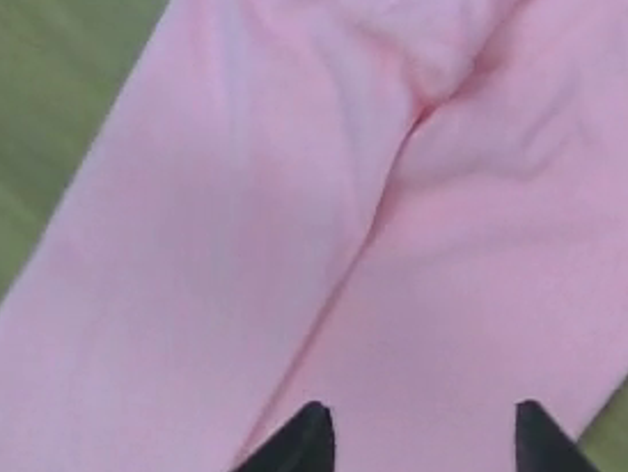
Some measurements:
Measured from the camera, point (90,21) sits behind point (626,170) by 2.8 inches.
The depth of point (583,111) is 11.3 inches.
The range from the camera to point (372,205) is 12.3 inches.
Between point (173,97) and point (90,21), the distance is 1.7 inches.
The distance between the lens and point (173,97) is 13.4 inches.
